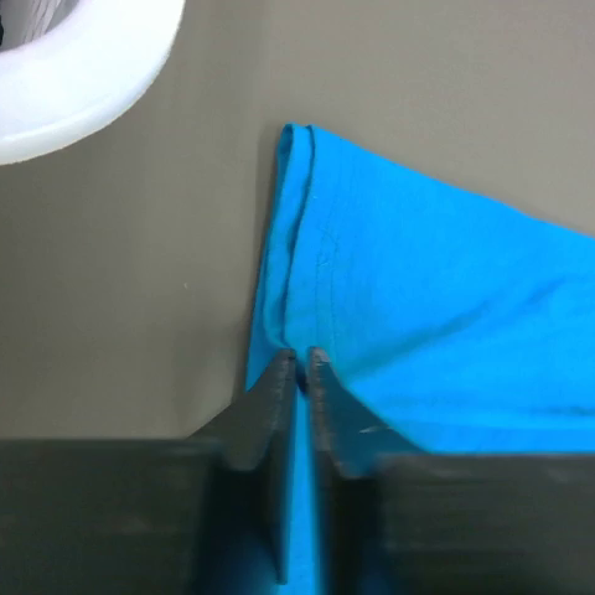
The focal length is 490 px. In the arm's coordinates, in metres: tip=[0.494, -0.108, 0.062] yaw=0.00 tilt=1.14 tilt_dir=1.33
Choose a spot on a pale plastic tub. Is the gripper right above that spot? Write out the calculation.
Pale plastic tub: pixel (76, 61)
Going straight down, the gripper lands at: (251, 368)
Error right in the image ≈ -0.070 m
Error up in the image ≈ 0.034 m
Image right, in the arm's axes = (cos(yaw), sin(yaw)) = (cos(0.00), sin(0.00)) = (1.000, 0.000)
Image up, in the arm's axes = (-sin(yaw), cos(yaw)) = (0.000, 1.000)
Move = error right × image right + error up × image up = -0.070 × (1.000, 0.000) + 0.034 × (0.000, 1.000) = (-0.070, 0.034) m
Target = tip + move = (0.494, -0.108) + (-0.070, 0.034) = (0.424, -0.074) m
Length of the move = √((-0.070)² + 0.034²) = 0.078 m
Lined up (within 0.02 m)? 0.078 ≥ 0.02, so no
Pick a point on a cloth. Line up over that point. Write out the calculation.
Cloth: pixel (492, 329)
Going straight down, the gripper lands at: (251, 368)
Error right in the image ≈ 0.129 m
Error up in the image ≈ 0.024 m
Image right, in the arm's axes = (cos(yaw), sin(yaw)) = (cos(0.00), sin(0.00)) = (1.000, 0.000)
Image up, in the arm's axes = (-sin(yaw), cos(yaw)) = (0.000, 1.000)
Move = error right × image right + error up × image up = 0.129 × (1.000, 0.000) + 0.024 × (0.000, 1.000) = (0.129, 0.024) m
Target = tip + move = (0.494, -0.108) + (0.129, 0.024) = (0.623, -0.084) m
Length of the move = √(0.129² + 0.024²) = 0.131 m
Lined up before moving (within 0.02 m)? 0.131 ≥ 0.02, so no
